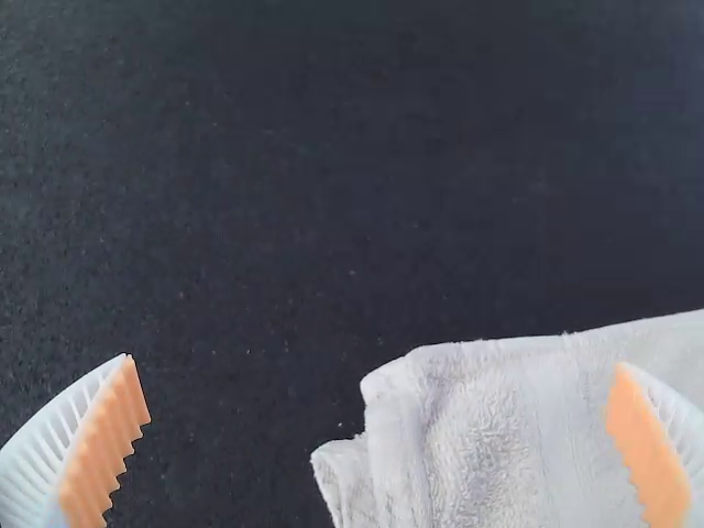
Does the gap between the lens and the point at (678, 246) exceed 10 cm? yes
Based on this photo, what's the distance between the point at (678, 246) and the point at (602, 58)? No need to be exact. 14 cm
How far does the point at (461, 286) lie from the point of view of this shot? No need to be exact. 26 cm
Give me the range from the camera to the point at (569, 283). No need to be exact. 27 cm
From the camera, how far is the point at (263, 226)? No need to be exact. 26 cm
